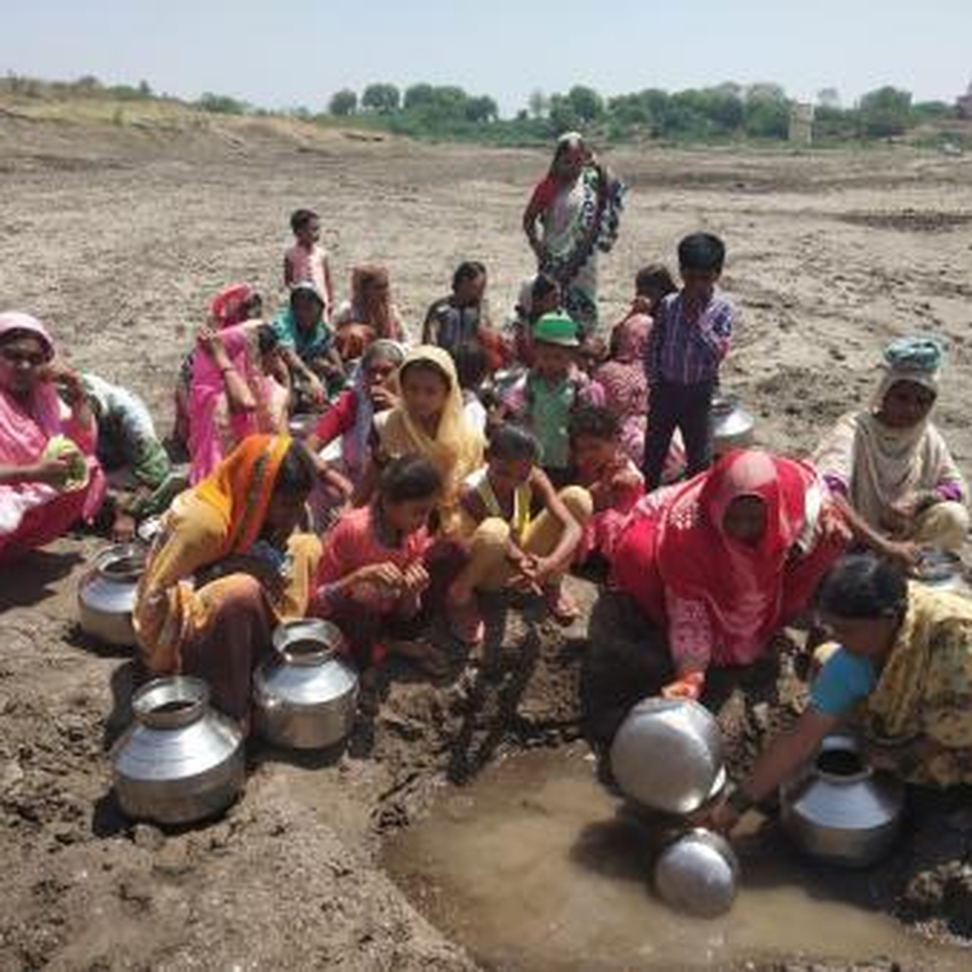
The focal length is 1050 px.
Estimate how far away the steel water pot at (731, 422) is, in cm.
630.1
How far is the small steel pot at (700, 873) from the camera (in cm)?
323.2
